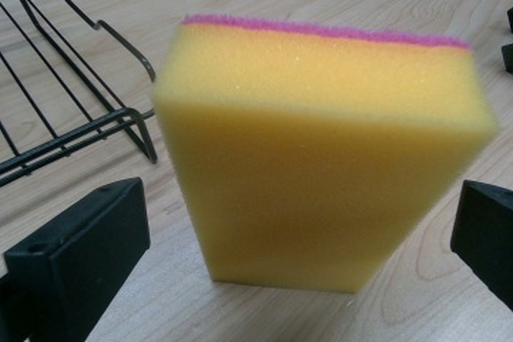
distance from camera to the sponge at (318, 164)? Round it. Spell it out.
seven centimetres

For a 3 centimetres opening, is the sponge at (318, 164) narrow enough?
no

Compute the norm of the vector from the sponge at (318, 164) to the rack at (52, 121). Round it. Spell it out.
twenty centimetres

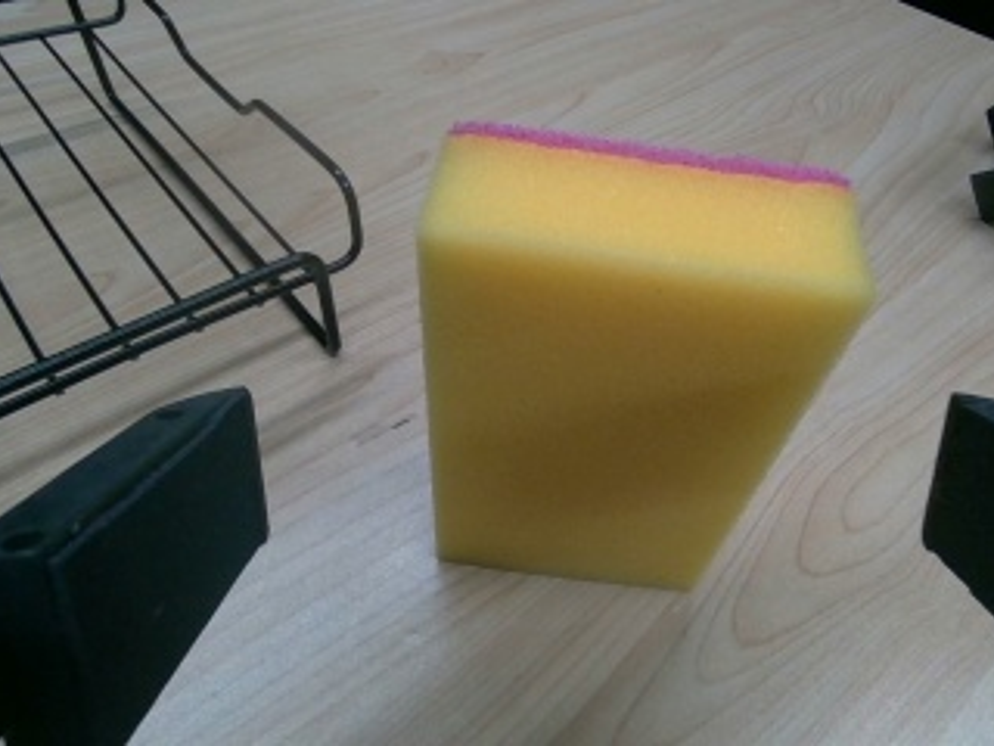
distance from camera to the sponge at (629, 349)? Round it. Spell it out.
eleven centimetres

